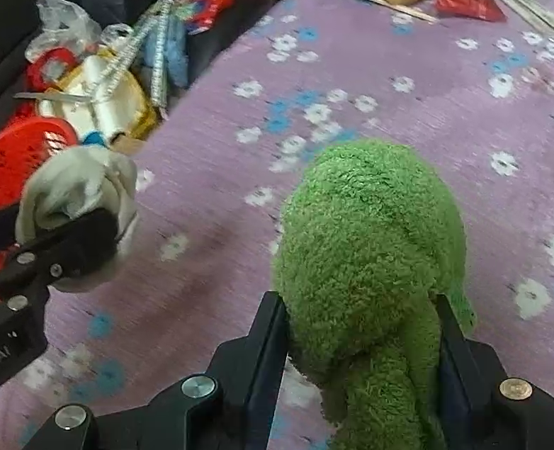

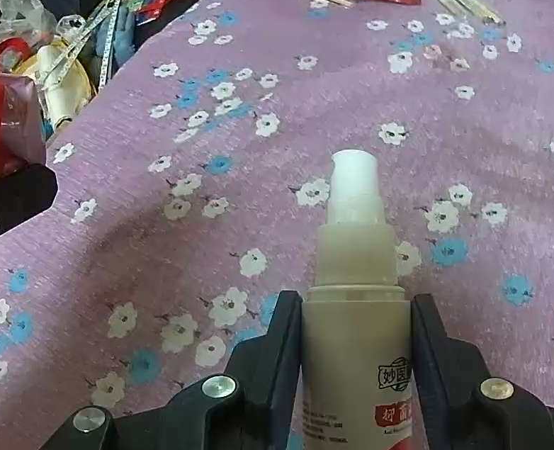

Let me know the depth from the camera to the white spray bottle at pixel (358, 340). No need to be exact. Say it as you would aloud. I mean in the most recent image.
Four inches.
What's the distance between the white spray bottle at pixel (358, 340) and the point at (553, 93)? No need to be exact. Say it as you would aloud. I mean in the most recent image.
Fourteen inches.
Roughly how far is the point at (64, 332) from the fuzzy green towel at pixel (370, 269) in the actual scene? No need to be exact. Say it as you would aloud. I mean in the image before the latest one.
Eleven inches.
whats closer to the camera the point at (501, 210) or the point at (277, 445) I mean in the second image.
The point at (277, 445).
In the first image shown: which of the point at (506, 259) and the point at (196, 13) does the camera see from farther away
The point at (196, 13).
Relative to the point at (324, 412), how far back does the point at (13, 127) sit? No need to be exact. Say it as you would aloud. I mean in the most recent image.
One inch.
